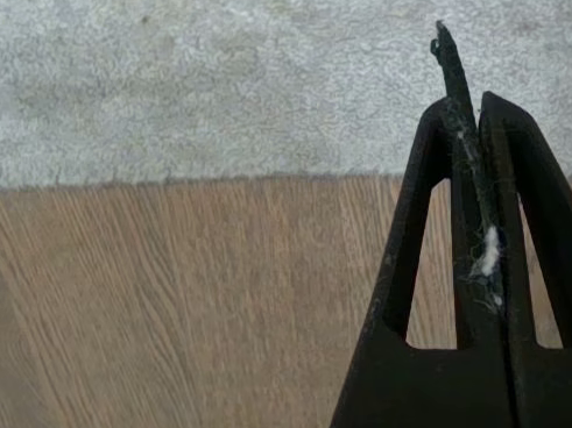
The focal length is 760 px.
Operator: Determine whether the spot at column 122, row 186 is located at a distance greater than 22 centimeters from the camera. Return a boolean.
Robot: true
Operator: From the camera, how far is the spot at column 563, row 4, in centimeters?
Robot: It's roughly 40.3 centimeters from the lens.
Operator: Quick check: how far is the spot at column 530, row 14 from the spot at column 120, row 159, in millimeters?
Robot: About 281 millimeters, straight-line.
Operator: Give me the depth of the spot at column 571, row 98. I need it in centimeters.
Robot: 42.4 centimeters.
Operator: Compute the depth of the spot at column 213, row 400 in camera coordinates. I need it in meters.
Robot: I'd say 0.623 meters.
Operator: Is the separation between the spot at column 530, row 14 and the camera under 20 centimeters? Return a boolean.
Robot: false
